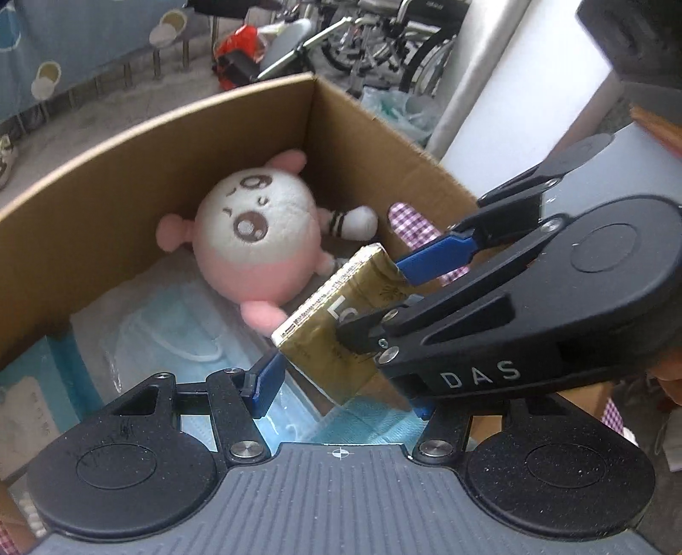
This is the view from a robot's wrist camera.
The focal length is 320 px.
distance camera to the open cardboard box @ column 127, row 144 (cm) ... 13.1
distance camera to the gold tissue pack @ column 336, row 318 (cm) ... 13.8
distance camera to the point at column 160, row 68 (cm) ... 107.9
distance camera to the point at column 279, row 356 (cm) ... 12.4
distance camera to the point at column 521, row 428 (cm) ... 6.2
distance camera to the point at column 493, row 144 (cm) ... 82.1
